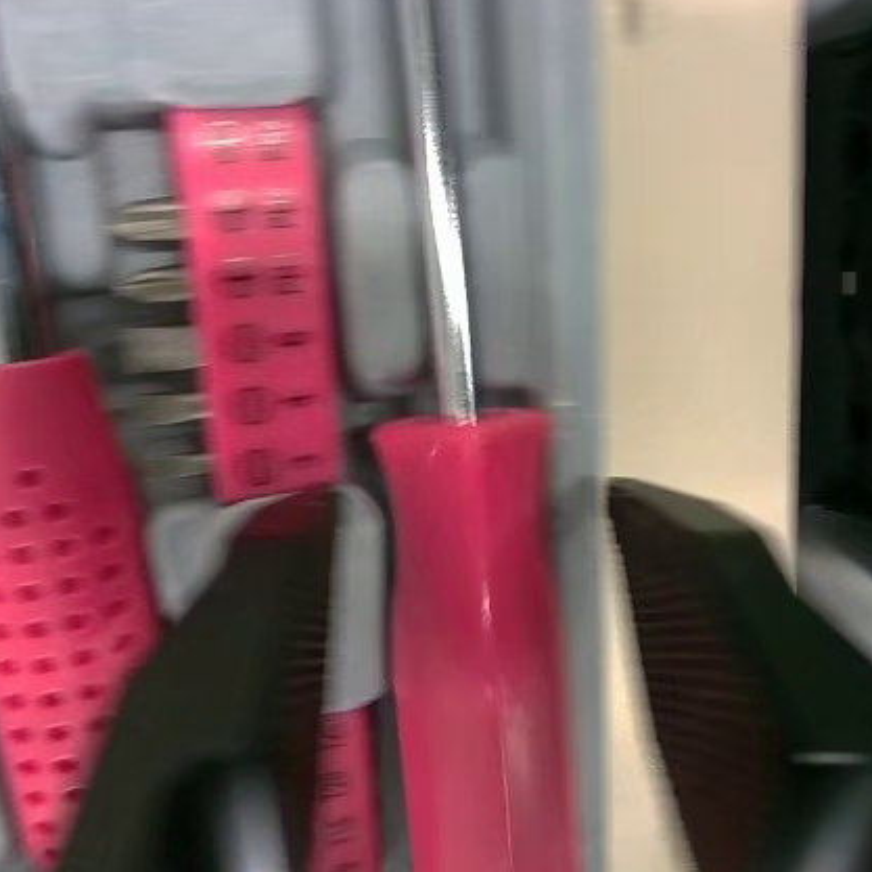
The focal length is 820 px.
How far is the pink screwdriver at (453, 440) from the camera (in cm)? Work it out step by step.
True span ≈ 2.1 cm
Opposite edges: (377, 445), (548, 434)
Apparent span = √((548 - 377)² + (445 - 434)²) = 171 px
Depth = focal length · true span / apparent span = 820 · 2.1 / 171 = 10.1 cm
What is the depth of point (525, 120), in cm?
10.2
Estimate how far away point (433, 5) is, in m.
0.096
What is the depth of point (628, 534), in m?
0.096
